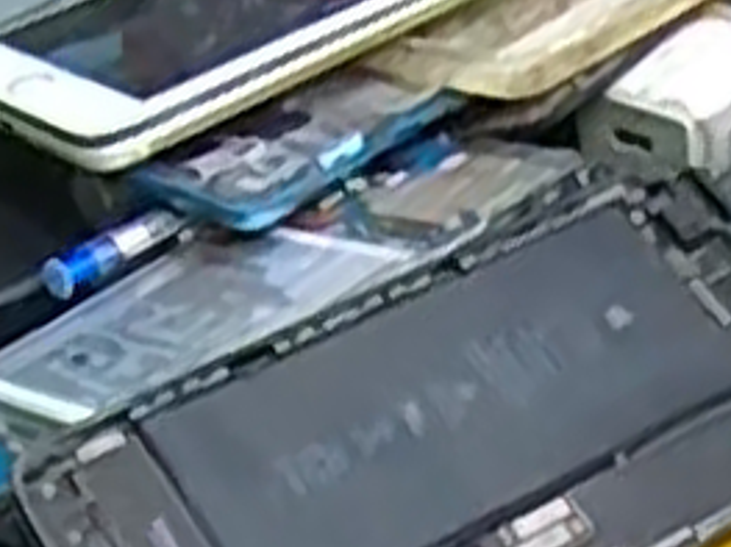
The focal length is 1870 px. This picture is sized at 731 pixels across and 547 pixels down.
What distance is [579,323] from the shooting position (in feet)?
1.170

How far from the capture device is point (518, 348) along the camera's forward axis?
1.154ft

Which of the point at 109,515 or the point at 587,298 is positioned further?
the point at 587,298

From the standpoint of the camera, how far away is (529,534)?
0.329 m

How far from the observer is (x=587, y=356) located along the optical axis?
1.160 feet

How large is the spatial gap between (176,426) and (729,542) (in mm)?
101

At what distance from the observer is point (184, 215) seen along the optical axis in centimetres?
42.2

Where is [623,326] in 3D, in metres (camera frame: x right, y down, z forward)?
(0.049, 0.010, 0.358)

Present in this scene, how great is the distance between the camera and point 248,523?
0.326 m

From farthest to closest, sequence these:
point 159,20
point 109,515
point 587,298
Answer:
point 159,20
point 587,298
point 109,515

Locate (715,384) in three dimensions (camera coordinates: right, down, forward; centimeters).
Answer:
(6.6, 2.1, 35.4)

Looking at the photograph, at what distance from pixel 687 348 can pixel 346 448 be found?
0.231 ft

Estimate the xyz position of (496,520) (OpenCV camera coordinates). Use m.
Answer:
(0.023, 0.044, 0.332)

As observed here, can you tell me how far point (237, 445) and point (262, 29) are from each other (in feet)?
0.442

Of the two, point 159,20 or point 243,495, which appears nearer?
point 243,495

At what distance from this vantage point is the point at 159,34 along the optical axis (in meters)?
0.465

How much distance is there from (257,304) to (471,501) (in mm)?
73

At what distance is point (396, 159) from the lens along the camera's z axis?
437 mm

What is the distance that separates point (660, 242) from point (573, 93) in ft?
0.288

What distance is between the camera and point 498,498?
33.4 cm

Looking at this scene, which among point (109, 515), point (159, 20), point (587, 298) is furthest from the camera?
point (159, 20)

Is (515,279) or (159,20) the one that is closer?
(515,279)
